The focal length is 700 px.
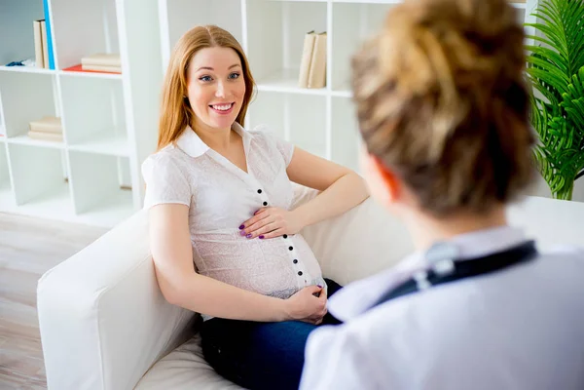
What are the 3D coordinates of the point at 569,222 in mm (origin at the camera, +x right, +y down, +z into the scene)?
(675, 67, 1700)

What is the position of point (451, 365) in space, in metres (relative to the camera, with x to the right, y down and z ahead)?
(0.16, 0.17, 0.69)

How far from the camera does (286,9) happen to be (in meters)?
3.05

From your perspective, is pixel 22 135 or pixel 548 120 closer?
pixel 548 120

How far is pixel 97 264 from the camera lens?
1.49 meters

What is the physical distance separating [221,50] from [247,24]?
1.18m

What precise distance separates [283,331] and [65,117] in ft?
6.60

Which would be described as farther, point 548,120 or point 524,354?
point 548,120

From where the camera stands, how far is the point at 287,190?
181cm

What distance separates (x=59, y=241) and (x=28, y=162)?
0.57m

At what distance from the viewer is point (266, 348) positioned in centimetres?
149

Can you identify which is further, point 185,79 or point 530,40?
point 530,40

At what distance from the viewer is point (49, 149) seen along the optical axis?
3.58 meters

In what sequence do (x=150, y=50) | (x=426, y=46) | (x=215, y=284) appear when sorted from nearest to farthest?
1. (x=426, y=46)
2. (x=215, y=284)
3. (x=150, y=50)

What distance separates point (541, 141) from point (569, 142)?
0.09 metres

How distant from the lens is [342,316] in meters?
0.80

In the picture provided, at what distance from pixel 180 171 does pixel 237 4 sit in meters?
1.70

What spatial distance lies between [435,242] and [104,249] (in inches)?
39.8

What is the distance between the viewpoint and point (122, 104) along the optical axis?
3514 millimetres

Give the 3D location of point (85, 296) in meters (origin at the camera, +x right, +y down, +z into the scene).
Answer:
(-0.41, 0.20, 1.39)

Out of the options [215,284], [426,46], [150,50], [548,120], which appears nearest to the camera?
[426,46]

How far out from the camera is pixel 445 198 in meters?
0.68

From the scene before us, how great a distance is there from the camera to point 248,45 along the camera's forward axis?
2.84m
